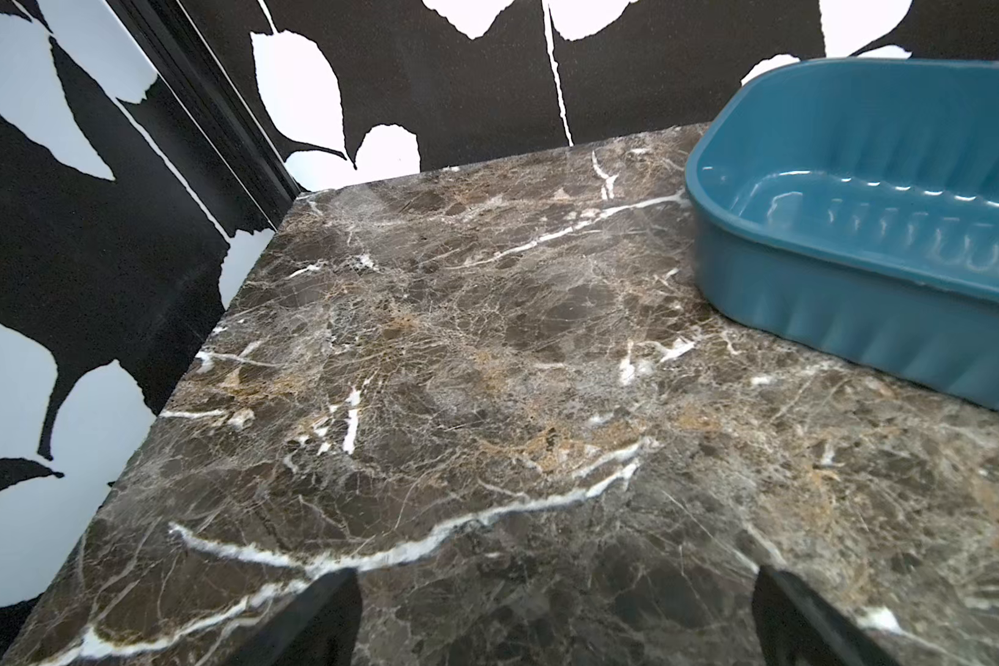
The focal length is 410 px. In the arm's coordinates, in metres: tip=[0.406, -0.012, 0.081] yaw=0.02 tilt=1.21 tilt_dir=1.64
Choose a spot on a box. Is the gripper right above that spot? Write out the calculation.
Box: at (934, 254)
Where the gripper would land: (586, 644)
Error right in the image ≈ 0.202 m
Error up in the image ≈ 0.163 m
Image right, in the arm's axes = (cos(yaw), sin(yaw)) = (cos(0.02), sin(0.02)) = (1.000, 0.020)
Image up, in the arm's axes = (-sin(yaw), cos(yaw)) = (-0.020, 1.000)
Move = error right × image right + error up × image up = 0.202 × (1.000, 0.020) + 0.163 × (-0.020, 1.000) = (0.199, 0.167) m
New position = tip + move = (0.406, -0.012) + (0.199, 0.167) = (0.605, 0.155) m
Length of the move = √(0.199² + 0.167²) = 0.260 m
Lined up (within 0.02 m)? 0.260 ≥ 0.02, so no
